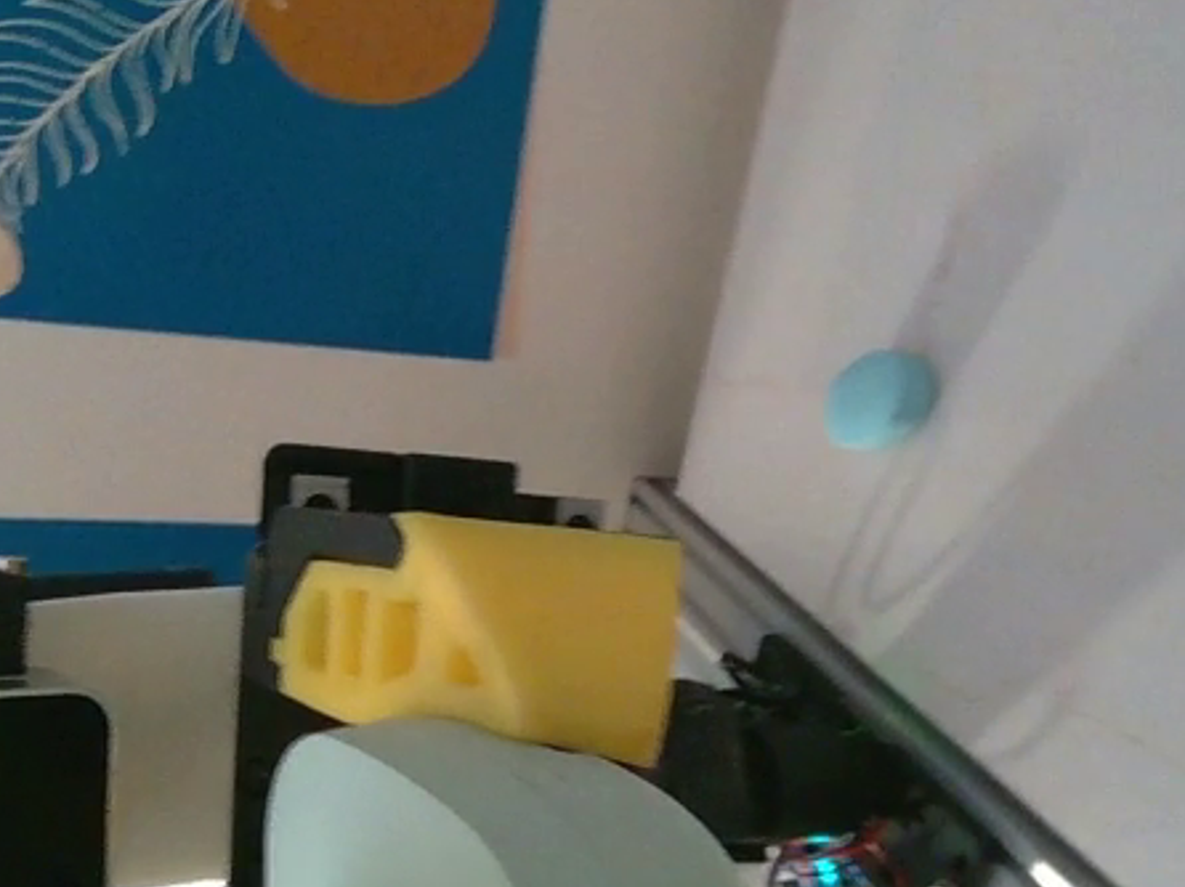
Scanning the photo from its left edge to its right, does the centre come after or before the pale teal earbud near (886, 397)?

before

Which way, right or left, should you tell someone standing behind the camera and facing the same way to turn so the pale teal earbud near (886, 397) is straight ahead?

right

